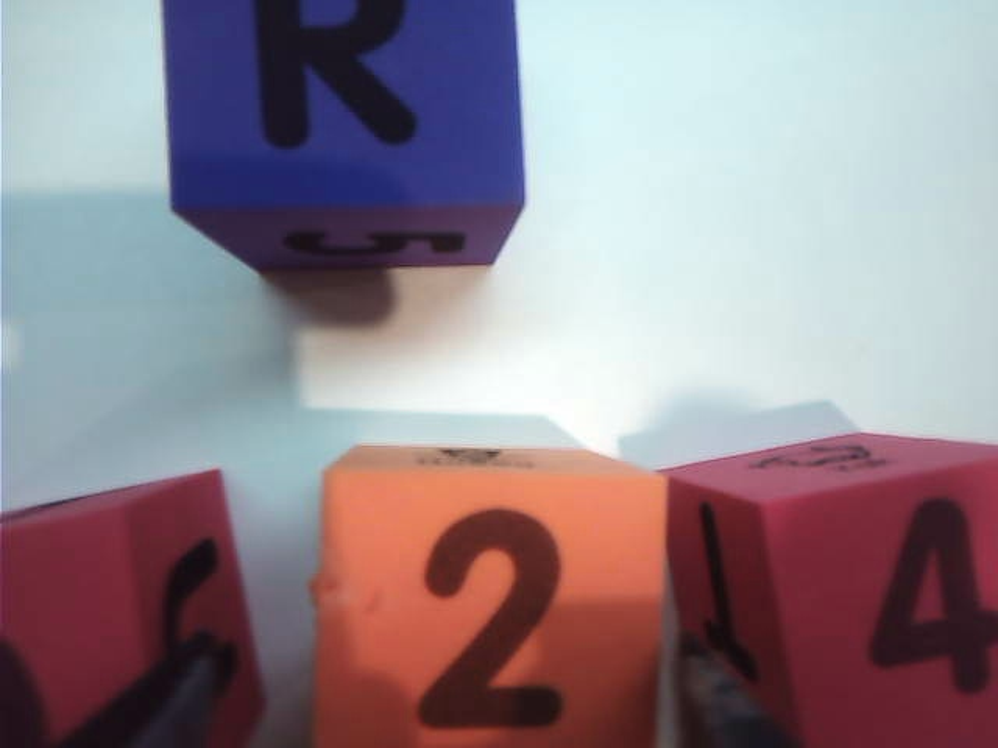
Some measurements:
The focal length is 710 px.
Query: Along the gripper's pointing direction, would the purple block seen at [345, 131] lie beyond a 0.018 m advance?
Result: yep
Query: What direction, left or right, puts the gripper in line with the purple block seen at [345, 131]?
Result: left
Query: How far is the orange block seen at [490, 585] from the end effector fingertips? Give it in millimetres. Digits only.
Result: 13
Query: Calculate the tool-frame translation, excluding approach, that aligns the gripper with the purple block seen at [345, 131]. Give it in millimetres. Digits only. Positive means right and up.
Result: (-15, 61)
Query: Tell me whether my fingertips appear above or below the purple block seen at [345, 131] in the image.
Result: below
